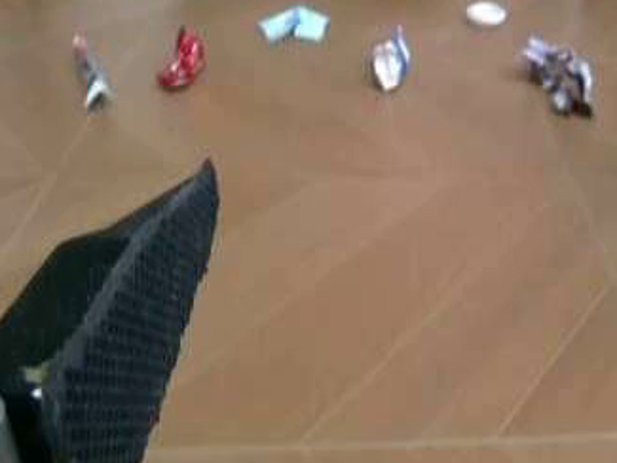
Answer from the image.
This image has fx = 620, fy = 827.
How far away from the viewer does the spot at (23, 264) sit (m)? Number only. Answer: 0.862
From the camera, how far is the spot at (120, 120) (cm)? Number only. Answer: 112.1
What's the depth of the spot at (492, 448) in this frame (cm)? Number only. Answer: 61.6
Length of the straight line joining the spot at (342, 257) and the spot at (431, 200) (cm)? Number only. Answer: 17.4
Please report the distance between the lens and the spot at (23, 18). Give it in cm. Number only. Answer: 146.3
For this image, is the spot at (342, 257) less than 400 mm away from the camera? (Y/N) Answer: N
